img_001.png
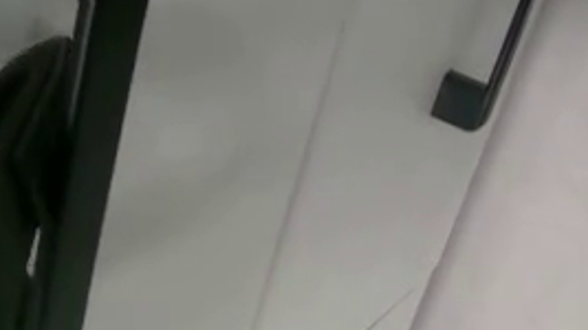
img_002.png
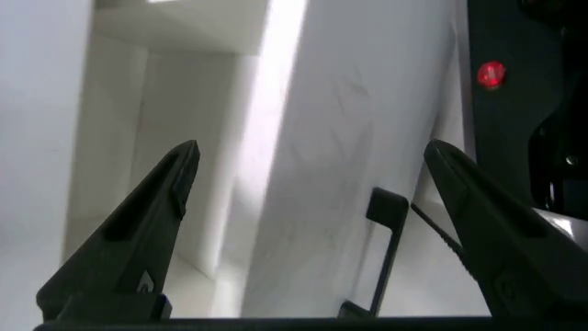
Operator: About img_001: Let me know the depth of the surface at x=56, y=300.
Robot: 0.123m
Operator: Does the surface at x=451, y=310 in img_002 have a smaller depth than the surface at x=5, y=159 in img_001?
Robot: no
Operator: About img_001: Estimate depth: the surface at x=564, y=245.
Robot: 0.470m
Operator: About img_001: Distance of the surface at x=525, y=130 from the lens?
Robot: 0.461m
